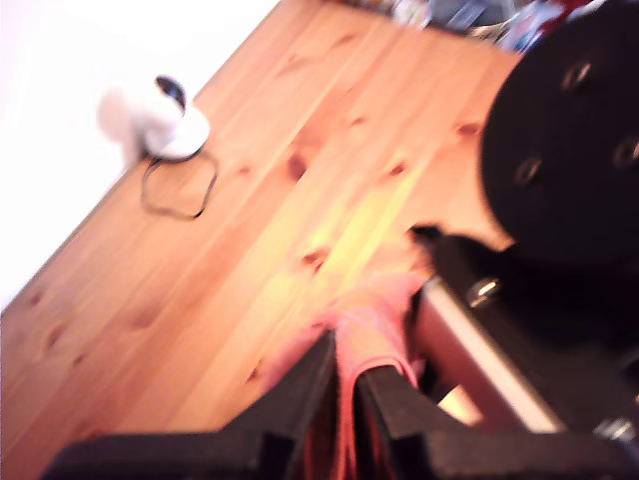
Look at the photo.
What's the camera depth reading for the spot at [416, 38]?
Maybe 68.9 centimetres.
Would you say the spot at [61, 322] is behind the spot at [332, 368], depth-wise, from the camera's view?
yep
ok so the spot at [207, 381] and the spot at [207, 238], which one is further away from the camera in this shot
I think the spot at [207, 238].
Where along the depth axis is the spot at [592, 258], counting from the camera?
The spot at [592, 258] sits about 9.9 centimetres away.
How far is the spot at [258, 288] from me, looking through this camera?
Looks like 53.6 centimetres.
